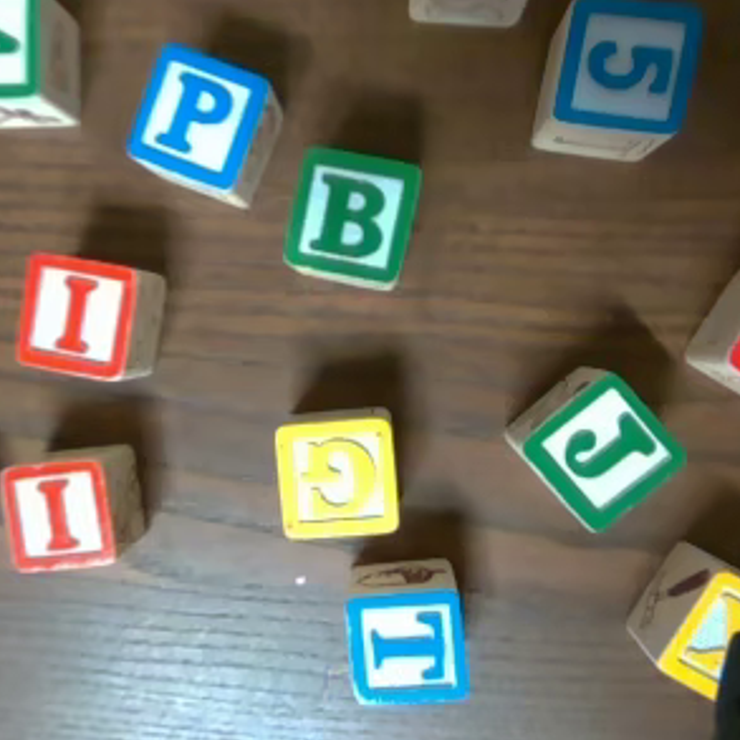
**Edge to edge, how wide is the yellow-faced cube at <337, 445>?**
3 cm

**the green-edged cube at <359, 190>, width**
3 cm

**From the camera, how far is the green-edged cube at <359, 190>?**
20 cm

